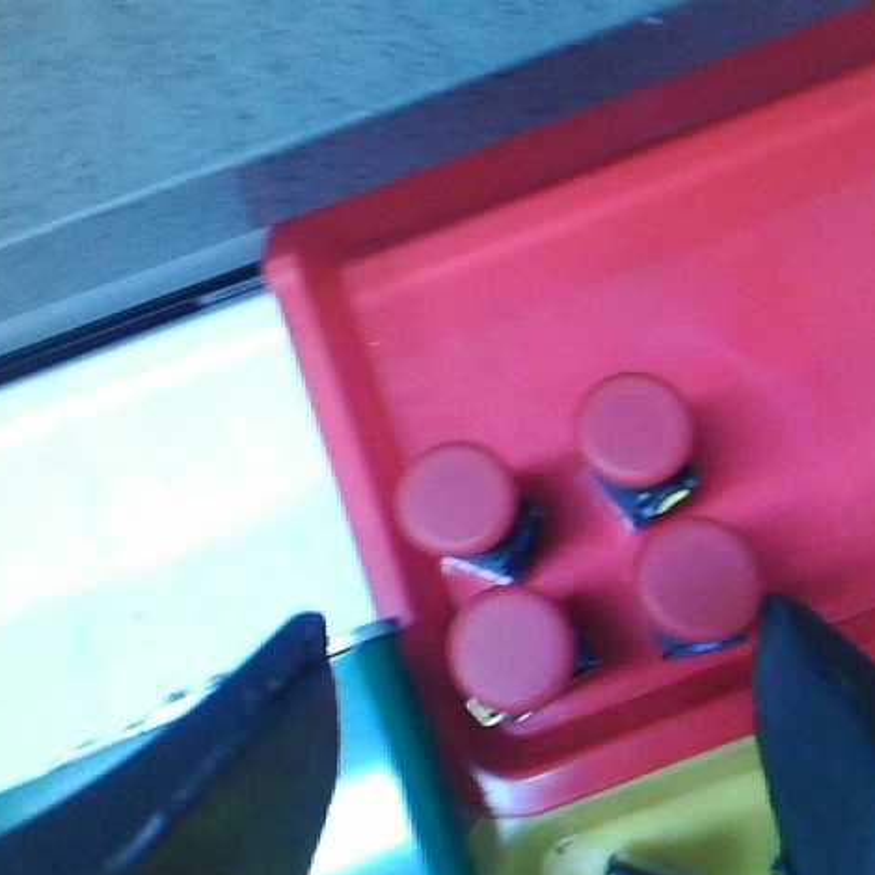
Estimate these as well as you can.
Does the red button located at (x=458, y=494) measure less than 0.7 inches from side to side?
No
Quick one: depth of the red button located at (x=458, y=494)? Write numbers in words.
Eleven inches
